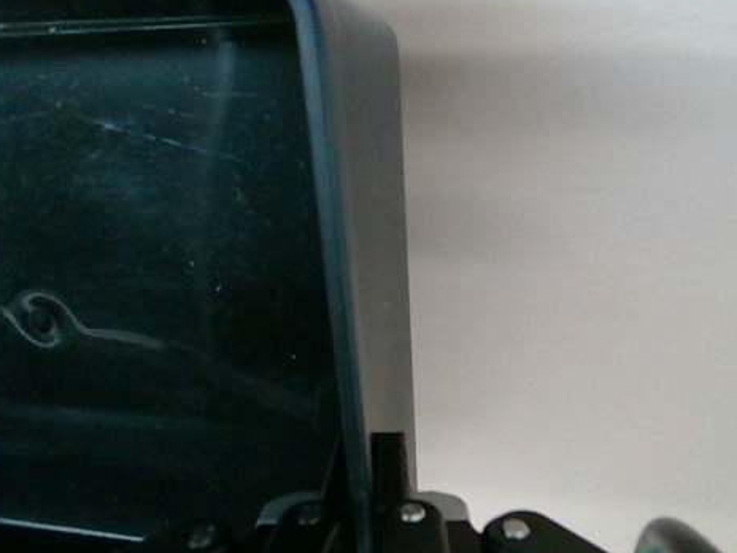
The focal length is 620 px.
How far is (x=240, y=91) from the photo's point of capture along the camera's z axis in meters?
0.20

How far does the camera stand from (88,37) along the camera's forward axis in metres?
0.20

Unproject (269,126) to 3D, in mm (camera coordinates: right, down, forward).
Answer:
(-33, -50, 204)

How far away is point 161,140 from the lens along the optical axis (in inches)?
8.35

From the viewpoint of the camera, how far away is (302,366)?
23.6 cm

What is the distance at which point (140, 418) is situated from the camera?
0.26 metres

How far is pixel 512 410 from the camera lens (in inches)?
14.71

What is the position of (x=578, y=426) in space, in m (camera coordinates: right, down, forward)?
(0.127, 0.090, 0.367)

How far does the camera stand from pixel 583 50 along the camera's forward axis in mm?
273

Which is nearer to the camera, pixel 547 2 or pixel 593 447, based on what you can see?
pixel 547 2

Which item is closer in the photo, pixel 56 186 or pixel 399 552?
pixel 399 552

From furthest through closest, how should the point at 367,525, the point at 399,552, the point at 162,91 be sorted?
the point at 162,91 → the point at 367,525 → the point at 399,552

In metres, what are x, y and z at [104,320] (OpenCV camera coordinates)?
(-0.101, 0.016, 0.243)

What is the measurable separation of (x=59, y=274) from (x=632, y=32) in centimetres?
26.1

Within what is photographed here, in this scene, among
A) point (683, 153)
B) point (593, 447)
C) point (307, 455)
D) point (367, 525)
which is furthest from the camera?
point (593, 447)

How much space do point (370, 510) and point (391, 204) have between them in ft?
0.24

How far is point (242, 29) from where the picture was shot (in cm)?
19.2

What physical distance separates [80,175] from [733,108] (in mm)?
278

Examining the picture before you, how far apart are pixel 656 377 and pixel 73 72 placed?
12.56 inches

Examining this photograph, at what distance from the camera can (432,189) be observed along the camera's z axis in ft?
1.06

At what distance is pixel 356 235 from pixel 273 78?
0.324 ft

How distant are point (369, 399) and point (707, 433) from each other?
0.982 ft

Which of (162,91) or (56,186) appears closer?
(162,91)
